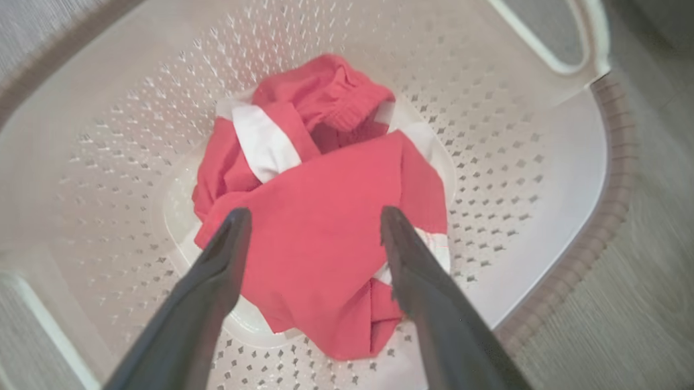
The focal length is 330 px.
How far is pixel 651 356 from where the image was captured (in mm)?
318

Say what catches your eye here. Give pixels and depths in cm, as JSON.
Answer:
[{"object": "basket", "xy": [621, 167], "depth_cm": 15.6}, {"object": "red clothing", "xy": [328, 100], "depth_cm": 20.3}]

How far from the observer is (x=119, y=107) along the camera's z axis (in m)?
0.176

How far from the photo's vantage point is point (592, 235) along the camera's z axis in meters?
0.157

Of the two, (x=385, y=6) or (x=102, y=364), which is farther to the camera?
(x=385, y=6)

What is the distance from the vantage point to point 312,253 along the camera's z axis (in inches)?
7.57

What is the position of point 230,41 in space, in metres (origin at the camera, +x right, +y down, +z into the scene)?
(-0.073, -0.098, 0.199)

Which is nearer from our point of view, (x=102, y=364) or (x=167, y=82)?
(x=102, y=364)

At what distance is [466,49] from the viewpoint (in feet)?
0.677

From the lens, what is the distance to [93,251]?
0.197 meters

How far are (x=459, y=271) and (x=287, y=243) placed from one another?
0.107 m

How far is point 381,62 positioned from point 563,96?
141mm

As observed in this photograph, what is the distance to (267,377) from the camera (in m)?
0.233

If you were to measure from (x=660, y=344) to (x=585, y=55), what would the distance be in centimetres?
32.5

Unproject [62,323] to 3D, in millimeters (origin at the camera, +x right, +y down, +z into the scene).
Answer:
(-144, 66, 157)

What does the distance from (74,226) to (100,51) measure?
107 millimetres

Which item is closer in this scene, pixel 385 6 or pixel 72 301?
pixel 72 301

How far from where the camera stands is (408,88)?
274mm
